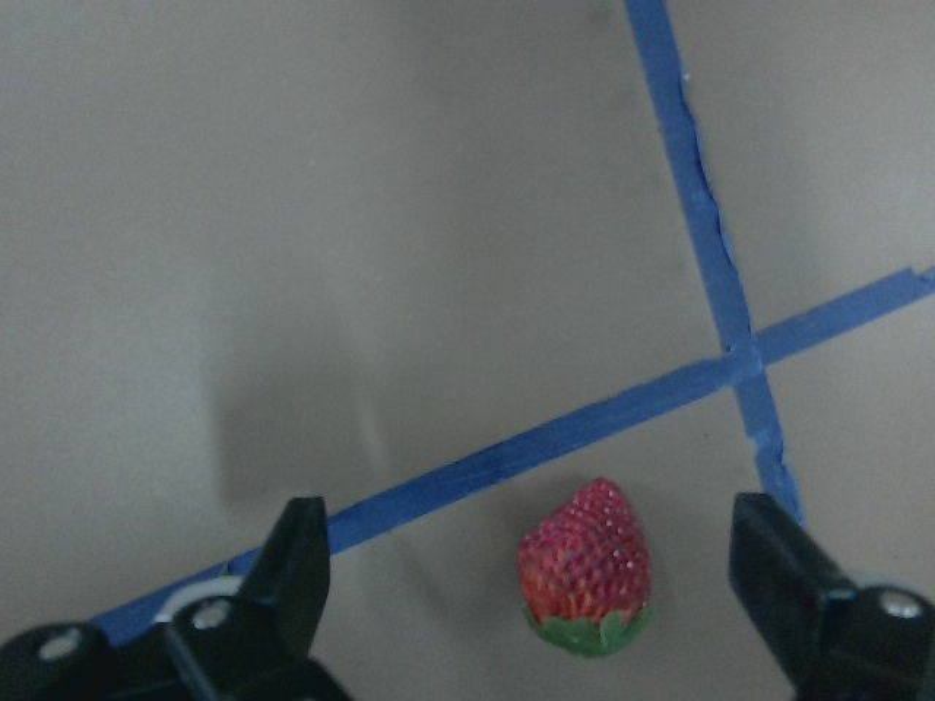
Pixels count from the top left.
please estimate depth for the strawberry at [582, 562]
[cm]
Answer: Close to 14.9 centimetres.
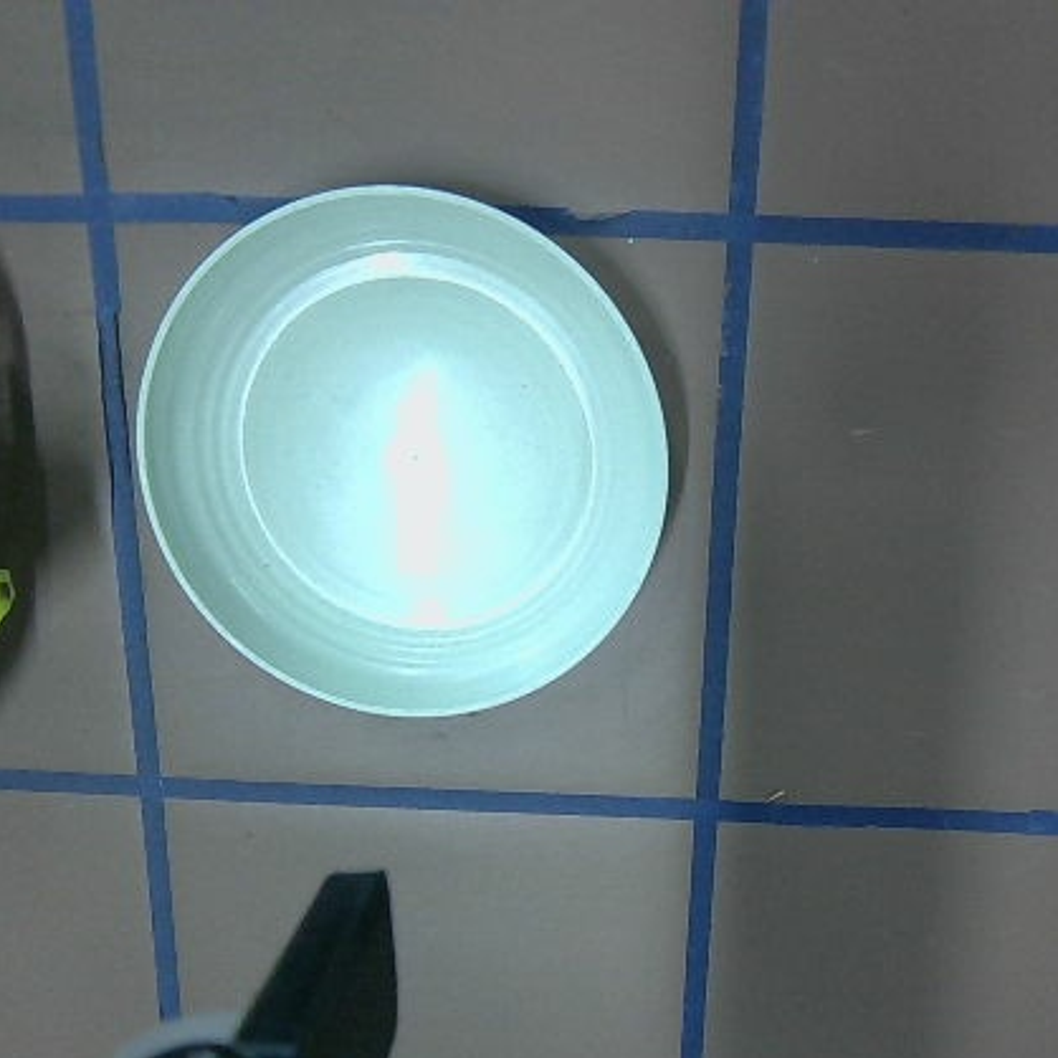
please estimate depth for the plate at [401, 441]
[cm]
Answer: Close to 45.3 centimetres.
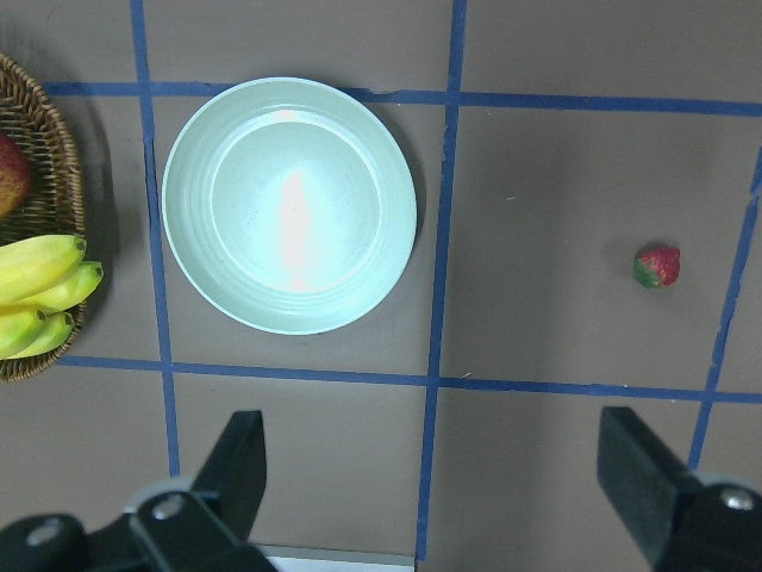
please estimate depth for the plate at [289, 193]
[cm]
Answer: Close to 44.1 centimetres.
